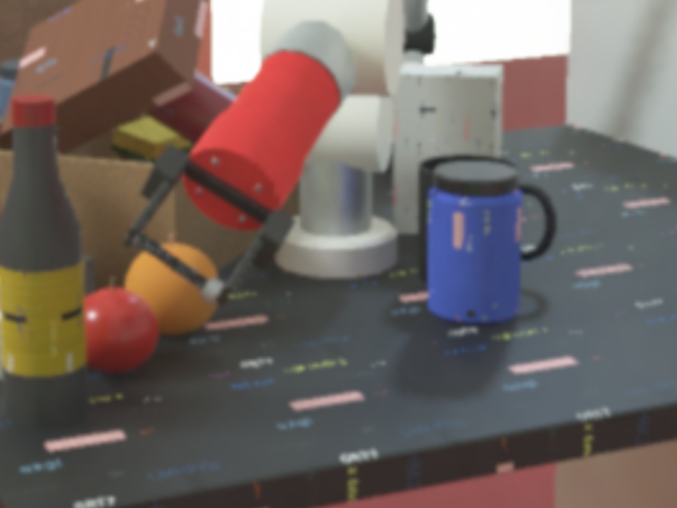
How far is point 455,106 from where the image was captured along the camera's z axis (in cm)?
144.9

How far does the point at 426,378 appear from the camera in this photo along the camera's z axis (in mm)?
1122

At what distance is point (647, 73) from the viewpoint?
1848 mm

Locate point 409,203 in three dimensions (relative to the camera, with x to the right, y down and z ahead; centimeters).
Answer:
(7.1, -5.1, 148.6)

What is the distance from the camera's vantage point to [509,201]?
120.7 cm

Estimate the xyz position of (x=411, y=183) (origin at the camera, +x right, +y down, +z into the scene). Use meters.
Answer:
(0.073, -0.071, 1.480)

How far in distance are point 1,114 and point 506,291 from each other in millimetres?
663

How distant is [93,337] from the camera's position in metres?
1.091

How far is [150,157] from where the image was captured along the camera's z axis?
148.5 cm

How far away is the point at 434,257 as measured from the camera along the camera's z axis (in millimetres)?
1232

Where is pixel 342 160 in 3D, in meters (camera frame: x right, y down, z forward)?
(0.004, -0.086, 1.335)

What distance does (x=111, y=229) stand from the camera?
1.293 metres

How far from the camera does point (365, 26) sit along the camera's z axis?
3.453 feet
